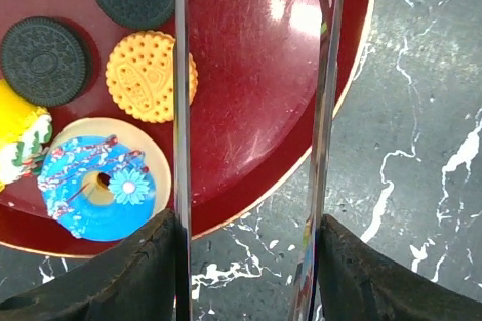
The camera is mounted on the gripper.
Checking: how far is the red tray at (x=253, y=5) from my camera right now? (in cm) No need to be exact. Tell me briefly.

The red tray at (x=253, y=5) lies at roughly 23 cm from the camera.

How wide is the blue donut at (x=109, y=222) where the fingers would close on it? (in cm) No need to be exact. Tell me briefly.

Edge to edge, the blue donut at (x=109, y=222) spans 6 cm.

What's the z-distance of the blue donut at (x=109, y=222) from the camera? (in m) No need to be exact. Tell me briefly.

The estimated depth of the blue donut at (x=109, y=222) from the camera is 0.24 m.

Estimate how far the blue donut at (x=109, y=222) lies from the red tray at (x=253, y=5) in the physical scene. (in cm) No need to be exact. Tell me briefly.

Between the red tray at (x=253, y=5) and the blue donut at (x=109, y=222), the distance is 14 cm.

